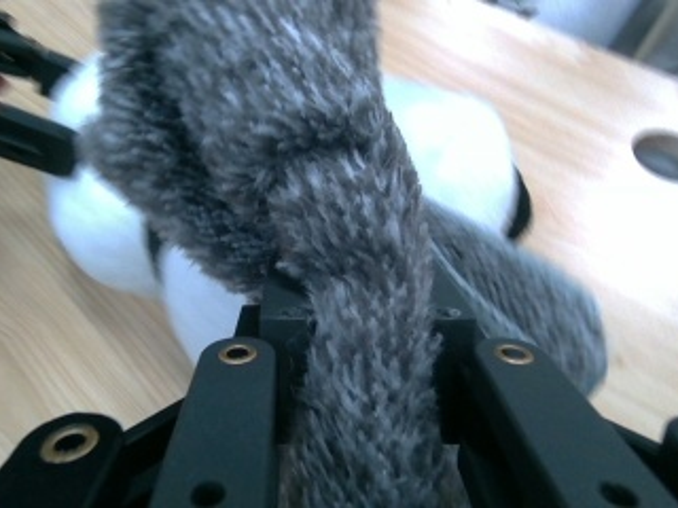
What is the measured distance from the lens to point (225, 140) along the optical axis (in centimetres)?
8.4

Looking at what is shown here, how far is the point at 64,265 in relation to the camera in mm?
262

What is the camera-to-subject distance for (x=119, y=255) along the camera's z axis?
0.665ft

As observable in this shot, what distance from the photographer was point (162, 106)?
0.089 m

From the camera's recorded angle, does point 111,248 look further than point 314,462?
Yes

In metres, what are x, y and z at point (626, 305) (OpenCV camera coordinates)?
(0.155, 0.028, 0.258)

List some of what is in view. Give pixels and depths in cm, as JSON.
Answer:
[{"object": "grey cloth", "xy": [287, 159], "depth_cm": 8.3}]

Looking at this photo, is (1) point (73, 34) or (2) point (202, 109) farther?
(1) point (73, 34)

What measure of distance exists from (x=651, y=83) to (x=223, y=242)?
39.7 cm

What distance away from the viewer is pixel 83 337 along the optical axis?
0.779 feet

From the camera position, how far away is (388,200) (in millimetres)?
81

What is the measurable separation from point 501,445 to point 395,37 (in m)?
0.392

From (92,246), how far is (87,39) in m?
0.281

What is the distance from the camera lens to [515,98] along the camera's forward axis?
35.1cm

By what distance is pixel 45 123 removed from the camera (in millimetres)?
194

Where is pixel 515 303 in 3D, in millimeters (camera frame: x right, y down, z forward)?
(44, 13, 118)

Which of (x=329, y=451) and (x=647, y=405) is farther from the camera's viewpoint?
(x=647, y=405)
